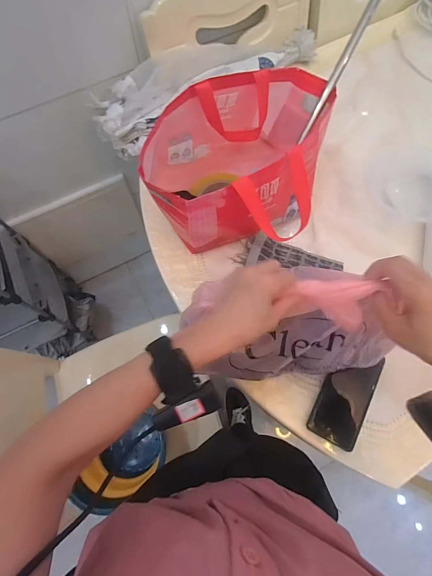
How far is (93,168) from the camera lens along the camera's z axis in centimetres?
113.7

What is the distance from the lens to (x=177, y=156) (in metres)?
0.632

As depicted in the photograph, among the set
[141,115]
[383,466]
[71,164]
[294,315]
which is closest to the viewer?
[294,315]

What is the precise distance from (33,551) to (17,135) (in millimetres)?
1015

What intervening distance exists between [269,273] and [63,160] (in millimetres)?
994

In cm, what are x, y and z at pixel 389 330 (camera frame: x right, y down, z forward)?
(17.9, 4.4, 32.5)

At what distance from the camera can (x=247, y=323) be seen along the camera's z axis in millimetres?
320

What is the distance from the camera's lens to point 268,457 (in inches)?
46.55

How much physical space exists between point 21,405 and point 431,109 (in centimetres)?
123.5

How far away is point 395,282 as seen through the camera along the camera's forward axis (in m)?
0.319

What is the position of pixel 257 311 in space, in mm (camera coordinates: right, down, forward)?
(42, 24, 321)

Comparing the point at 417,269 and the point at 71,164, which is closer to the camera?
the point at 417,269

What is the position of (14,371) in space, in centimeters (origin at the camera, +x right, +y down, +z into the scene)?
(-49.8, 20.8, 77.6)

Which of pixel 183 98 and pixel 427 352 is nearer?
pixel 427 352

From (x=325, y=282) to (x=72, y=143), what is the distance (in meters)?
1.025

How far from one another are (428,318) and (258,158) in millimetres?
505

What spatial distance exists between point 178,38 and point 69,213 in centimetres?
69.8

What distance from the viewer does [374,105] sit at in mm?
766

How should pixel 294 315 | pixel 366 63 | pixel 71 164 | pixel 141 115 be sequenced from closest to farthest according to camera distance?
1. pixel 294 315
2. pixel 141 115
3. pixel 366 63
4. pixel 71 164

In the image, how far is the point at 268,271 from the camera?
0.332 m

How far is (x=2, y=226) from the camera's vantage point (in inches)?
36.03

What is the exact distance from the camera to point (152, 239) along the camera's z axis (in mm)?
614

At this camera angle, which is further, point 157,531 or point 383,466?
point 383,466
